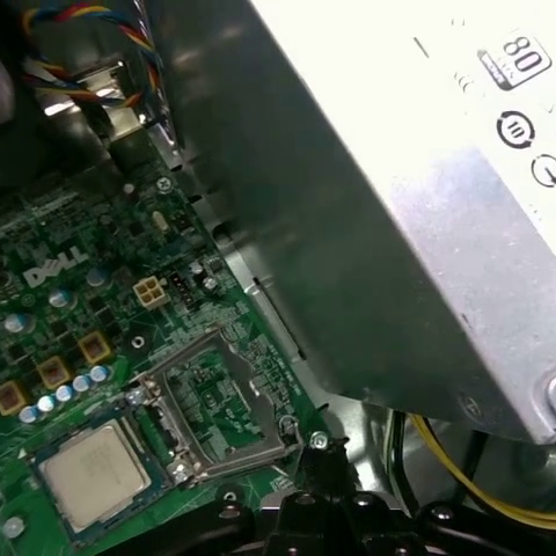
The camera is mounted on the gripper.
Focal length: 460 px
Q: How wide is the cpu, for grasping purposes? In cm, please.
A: 3
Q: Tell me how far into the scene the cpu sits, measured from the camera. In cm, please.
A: 18
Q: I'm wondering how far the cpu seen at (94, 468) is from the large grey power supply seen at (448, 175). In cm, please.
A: 17
